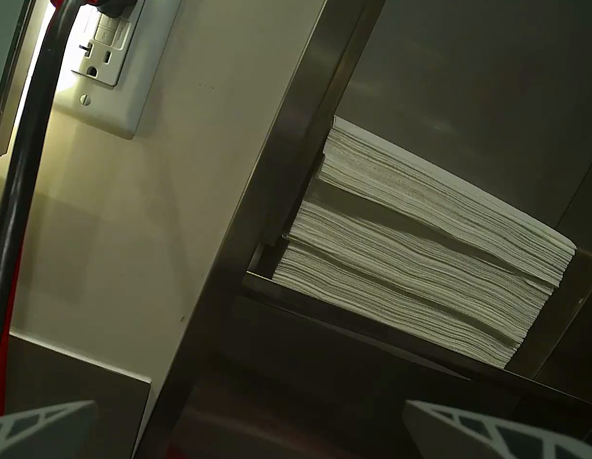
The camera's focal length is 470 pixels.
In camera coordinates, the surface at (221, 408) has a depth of 468 millimetres.
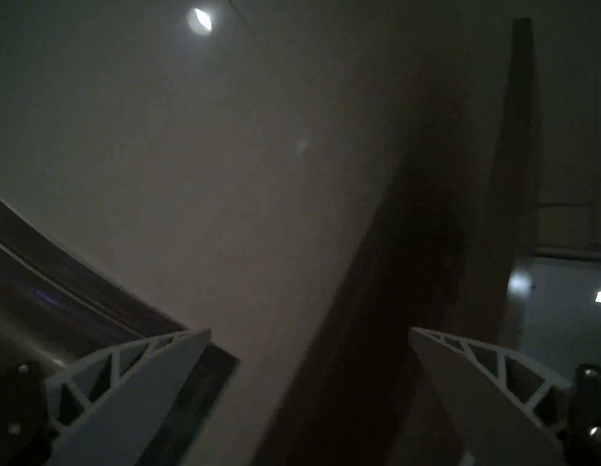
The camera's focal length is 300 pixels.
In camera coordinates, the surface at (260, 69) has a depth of 314 millimetres.
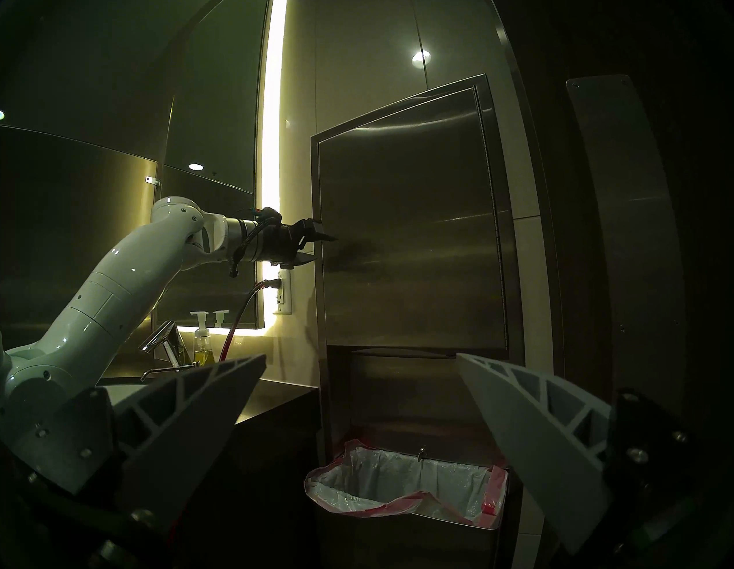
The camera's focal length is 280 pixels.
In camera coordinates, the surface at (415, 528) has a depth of 427 millimetres.
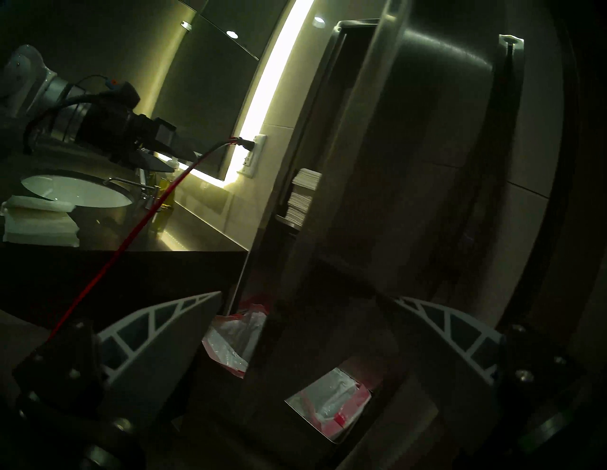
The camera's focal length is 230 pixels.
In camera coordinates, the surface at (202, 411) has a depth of 519 millimetres.
